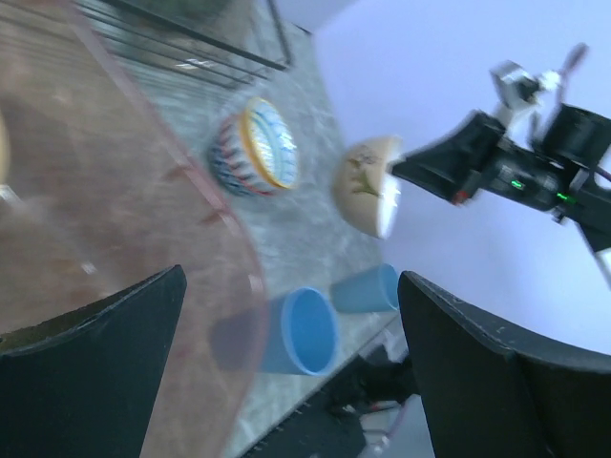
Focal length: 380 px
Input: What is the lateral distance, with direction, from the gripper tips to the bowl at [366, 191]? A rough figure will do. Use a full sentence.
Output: The arm's lateral step to align the jaws with the bowl at [366, 191] is 7 centimeters to the right.
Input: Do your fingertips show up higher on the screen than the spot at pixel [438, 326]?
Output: Yes.
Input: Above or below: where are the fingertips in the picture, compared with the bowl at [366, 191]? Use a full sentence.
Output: In the picture, the fingertips are below the bowl at [366, 191].
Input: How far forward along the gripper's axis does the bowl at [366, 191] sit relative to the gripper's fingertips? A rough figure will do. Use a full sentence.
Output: The fingertips would come level with the bowl at [366, 191] after a forward move of 19 centimeters.
